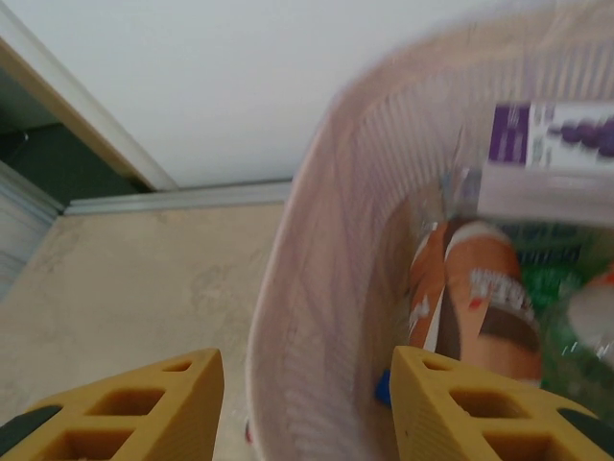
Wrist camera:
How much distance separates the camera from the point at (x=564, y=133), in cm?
19.4 centimeters
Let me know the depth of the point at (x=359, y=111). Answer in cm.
20.4 centimeters
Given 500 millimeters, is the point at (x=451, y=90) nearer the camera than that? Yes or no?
Yes
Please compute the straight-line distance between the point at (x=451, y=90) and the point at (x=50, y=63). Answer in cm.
65.9 centimeters
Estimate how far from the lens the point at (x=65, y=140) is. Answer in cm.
282.3 centimeters
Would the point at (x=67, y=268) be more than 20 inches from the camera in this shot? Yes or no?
Yes
